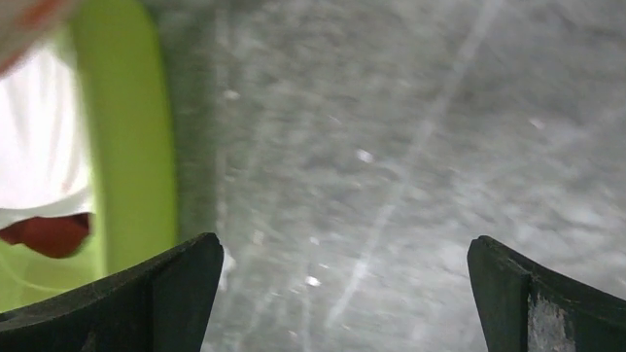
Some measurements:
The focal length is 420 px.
Quick one: fingertip distance to the white cloth at <14, 135>? Answer in meters. Digits only. -> 0.320
